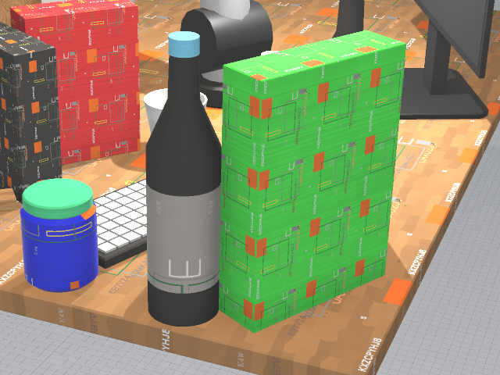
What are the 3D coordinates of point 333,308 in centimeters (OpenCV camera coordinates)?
(9.0, 13.0, 114.7)

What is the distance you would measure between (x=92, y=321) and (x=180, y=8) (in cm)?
116.4

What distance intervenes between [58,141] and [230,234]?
0.364m

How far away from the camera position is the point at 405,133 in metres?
1.603

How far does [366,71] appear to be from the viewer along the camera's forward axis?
1.070 m

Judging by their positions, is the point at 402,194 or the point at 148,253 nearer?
the point at 148,253

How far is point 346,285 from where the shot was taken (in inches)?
46.18

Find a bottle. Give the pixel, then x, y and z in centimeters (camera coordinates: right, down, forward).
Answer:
(183, 197), at (-6.5, 1.0, 104.2)

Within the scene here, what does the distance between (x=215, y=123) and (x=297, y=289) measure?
0.552 metres

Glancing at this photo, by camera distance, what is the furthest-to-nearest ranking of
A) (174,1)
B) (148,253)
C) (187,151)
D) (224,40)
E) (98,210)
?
(174,1)
(224,40)
(98,210)
(148,253)
(187,151)

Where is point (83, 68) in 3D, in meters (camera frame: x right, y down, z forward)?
(-0.222, -0.159, 1.424)

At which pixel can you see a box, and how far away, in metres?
[91,73], 1.432 metres

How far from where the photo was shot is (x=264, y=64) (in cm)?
102.3

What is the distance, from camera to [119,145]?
4.913 ft

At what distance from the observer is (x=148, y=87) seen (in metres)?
1.756

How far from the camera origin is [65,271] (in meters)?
1.144

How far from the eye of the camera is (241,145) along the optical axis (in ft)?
3.382

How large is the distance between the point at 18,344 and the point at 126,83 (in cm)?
124.3

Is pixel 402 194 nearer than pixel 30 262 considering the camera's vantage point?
No
